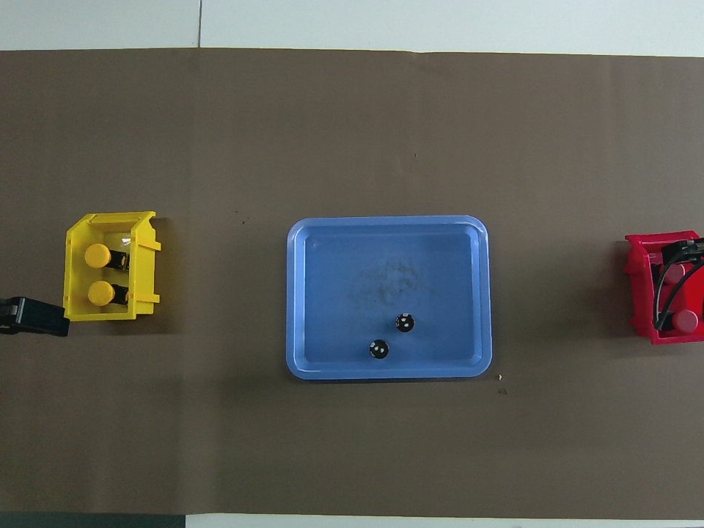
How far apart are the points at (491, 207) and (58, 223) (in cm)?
75.0
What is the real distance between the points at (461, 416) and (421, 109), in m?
0.533
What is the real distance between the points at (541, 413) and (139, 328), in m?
0.685
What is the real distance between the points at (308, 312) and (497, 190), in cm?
38.5
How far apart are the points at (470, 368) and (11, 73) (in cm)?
97.3
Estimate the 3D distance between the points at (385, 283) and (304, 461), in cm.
31.9
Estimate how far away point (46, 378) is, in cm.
83.9
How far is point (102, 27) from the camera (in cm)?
91.4
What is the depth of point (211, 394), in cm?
83.1
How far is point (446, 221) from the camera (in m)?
0.841
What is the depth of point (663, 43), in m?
0.905
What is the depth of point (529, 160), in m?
0.878
